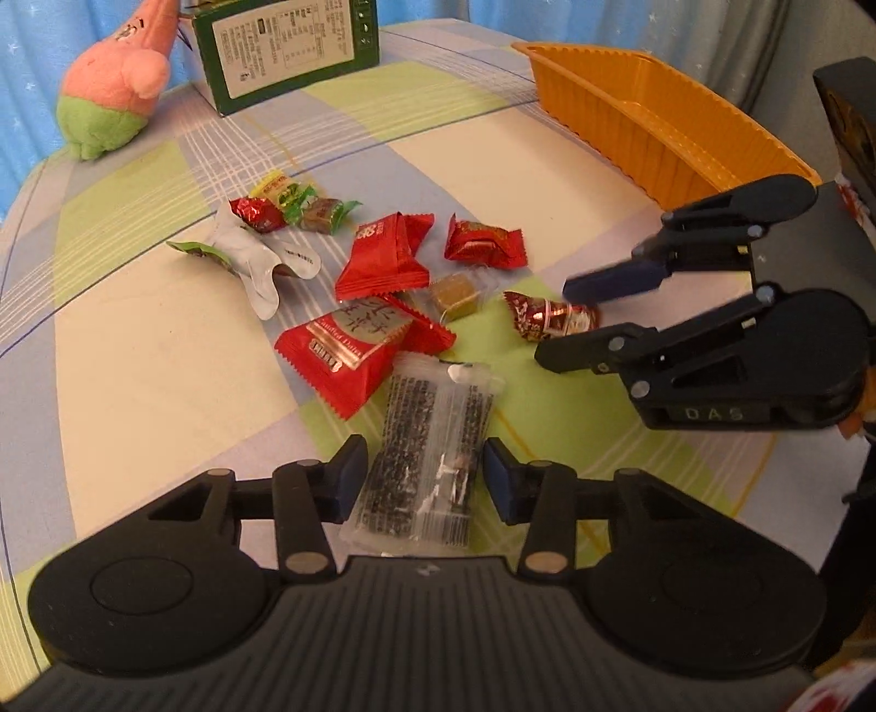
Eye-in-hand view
### Based on the photo, is the brown cube candy near <454, 290> too wide to grip with fingers that open to 5 cm?
Options: Yes | No
No

### To bring the green box near <285, 49> to the dark red foil candy near <547, 321>, should the robot move it toward the left or the right side of the image?
Options: right | left
right

### Relative to the dark red foil candy near <547, 321>, is the green box near <285, 49> up or down in the image?
Options: up | down
up

### Pick the green box near <285, 49> as your reference: is the brown cube candy near <454, 290> to the left or to the right in the frame?
Options: left | right
right

### To drag the brown cube candy near <454, 290> across to the green box near <285, 49>, does it go up or down in the image?
Options: down | up
up

### hey, quick one: if someone slid the brown cube candy near <454, 290> over to the green box near <285, 49>, would it be getting closer to the camera or farther from it?
Options: closer | farther
farther

### In terms of distance from the camera, is the green box near <285, 49> closer or farther than the dark red foil candy near <547, 321>?
Options: farther | closer
farther

